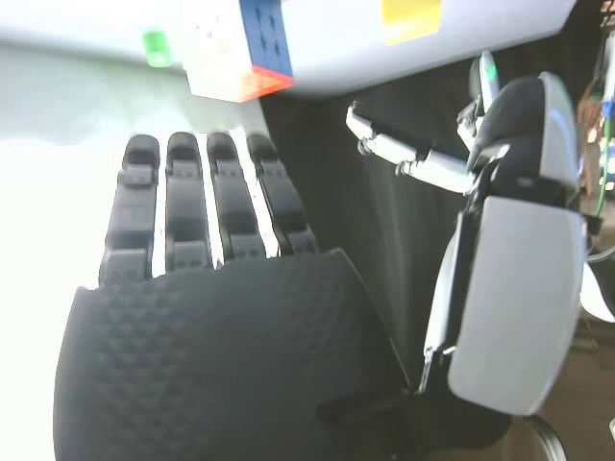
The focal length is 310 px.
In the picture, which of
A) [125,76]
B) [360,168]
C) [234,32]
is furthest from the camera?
[360,168]

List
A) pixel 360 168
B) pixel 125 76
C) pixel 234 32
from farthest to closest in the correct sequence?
pixel 360 168 > pixel 125 76 > pixel 234 32

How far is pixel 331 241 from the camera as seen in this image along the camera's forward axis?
92.8 cm

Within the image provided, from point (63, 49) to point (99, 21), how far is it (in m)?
0.09

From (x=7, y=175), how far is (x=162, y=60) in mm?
242

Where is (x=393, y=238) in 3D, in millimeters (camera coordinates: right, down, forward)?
(259, -27, 939)

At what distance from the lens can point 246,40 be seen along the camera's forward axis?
0.33 metres

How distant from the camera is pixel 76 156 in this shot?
1.340ft

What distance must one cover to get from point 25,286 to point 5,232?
6.9cm

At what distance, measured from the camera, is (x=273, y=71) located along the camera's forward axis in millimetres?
356

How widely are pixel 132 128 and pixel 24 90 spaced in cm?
13.4

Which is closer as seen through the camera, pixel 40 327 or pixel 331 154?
pixel 40 327

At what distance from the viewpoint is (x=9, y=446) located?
0.32m

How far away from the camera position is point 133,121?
468 mm

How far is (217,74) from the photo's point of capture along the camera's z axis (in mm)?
347

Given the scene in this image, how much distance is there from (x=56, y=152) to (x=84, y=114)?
0.230 ft

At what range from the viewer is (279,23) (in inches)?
14.85

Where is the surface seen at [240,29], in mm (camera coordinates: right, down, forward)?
(-74, -238, 323)

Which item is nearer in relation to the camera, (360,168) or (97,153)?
(97,153)

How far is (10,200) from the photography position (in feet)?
1.15

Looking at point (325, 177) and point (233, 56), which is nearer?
point (233, 56)

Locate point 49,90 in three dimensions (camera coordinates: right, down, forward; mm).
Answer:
(-350, -212, 390)
